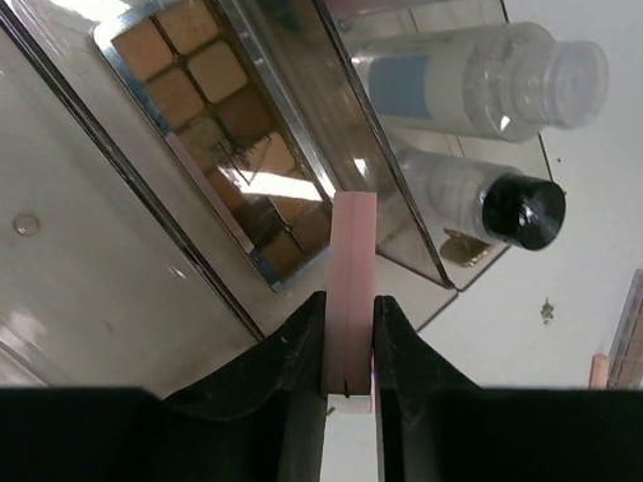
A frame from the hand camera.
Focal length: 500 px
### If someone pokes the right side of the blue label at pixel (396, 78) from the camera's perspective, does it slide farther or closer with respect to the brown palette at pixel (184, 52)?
closer

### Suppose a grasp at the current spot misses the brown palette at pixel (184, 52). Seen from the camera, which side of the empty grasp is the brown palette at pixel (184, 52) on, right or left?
left

